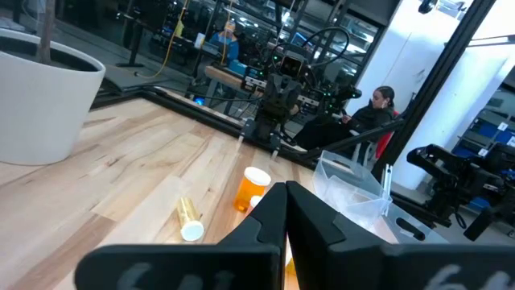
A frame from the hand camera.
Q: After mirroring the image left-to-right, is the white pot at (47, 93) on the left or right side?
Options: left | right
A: right
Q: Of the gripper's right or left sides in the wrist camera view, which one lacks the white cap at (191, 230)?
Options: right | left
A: right
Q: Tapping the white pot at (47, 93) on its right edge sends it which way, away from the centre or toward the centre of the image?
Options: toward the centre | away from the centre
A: away from the centre
